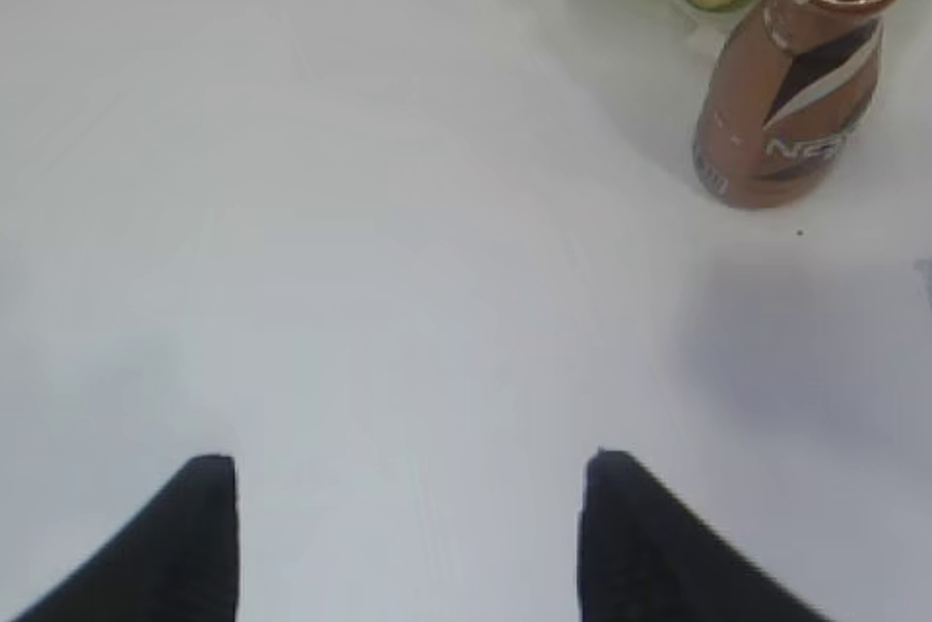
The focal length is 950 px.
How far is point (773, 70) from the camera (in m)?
0.337
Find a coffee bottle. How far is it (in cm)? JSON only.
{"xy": [797, 76], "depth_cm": 33.3}
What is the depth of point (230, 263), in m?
0.448
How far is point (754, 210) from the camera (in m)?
0.422
